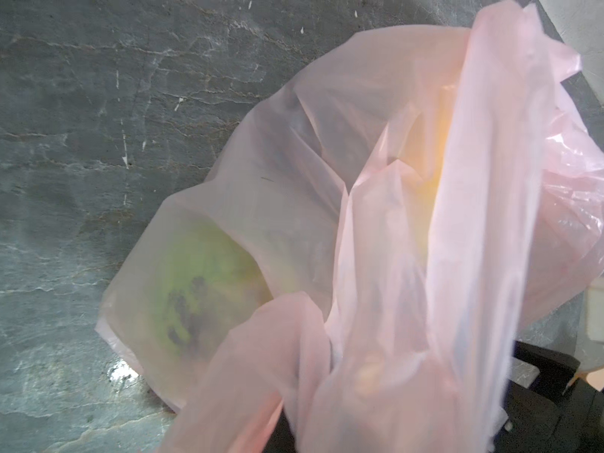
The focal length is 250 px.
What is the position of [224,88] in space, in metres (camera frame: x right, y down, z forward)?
(-0.051, -0.085, 0.168)

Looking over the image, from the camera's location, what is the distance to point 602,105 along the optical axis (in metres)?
0.53

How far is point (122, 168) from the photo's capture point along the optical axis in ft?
0.49

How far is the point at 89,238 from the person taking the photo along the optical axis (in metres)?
0.15

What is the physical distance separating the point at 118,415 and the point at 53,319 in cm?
6.5

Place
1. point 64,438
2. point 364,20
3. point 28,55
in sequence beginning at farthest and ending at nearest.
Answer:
point 364,20 > point 64,438 > point 28,55

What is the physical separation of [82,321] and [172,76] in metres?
0.14

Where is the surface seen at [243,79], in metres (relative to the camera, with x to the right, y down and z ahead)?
(-0.039, -0.094, 0.173)

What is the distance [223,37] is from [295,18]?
0.06 m

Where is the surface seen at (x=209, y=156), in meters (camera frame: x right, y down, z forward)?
(-0.060, -0.043, 0.168)

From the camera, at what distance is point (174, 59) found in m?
0.15

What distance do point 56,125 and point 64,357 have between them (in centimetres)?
11.4

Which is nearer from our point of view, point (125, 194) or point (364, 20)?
point (125, 194)

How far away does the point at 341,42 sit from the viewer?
0.20 m

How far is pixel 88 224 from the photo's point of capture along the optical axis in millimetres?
146

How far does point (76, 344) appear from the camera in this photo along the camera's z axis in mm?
149

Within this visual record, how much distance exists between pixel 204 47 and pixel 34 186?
0.380 feet

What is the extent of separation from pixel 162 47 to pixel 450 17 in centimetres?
29.2

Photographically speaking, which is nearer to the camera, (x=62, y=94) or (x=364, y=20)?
(x=62, y=94)

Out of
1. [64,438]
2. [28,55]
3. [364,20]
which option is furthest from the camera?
[364,20]

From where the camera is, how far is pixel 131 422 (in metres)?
0.16

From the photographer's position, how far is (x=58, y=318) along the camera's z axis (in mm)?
144
